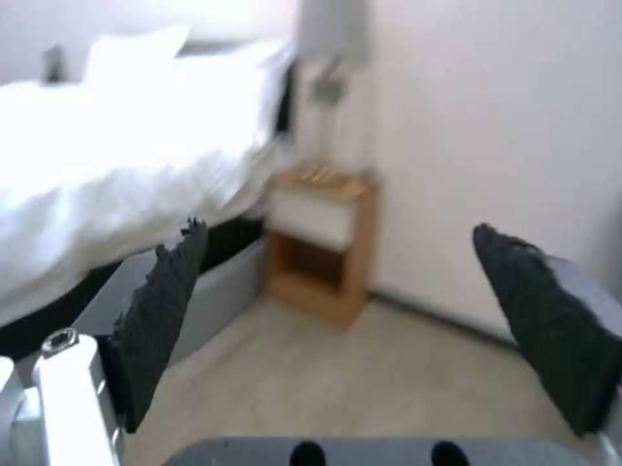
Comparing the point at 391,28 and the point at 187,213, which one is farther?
the point at 391,28

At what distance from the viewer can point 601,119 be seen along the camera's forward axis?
1.056 metres

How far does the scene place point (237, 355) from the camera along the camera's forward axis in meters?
1.129

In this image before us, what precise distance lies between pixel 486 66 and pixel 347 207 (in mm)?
662

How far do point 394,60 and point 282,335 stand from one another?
0.986 metres

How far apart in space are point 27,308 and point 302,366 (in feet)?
2.505

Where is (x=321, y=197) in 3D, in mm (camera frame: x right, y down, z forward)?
(37, -107, 1233)

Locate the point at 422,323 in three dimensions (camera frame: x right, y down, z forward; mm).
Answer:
(494, 302, 1421)

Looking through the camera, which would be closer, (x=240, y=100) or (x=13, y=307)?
(x=13, y=307)

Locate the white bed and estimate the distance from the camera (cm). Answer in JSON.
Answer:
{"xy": [116, 162], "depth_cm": 81.1}

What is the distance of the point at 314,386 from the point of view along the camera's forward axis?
1046 millimetres

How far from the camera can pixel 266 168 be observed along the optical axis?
4.680ft

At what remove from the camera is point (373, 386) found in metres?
1.075

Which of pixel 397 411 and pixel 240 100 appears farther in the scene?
pixel 240 100

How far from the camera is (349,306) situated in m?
1.317

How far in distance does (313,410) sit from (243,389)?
0.227m

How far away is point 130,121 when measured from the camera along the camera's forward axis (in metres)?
1.064

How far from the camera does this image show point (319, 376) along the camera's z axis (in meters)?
1.088

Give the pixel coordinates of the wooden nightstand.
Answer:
(324, 246)
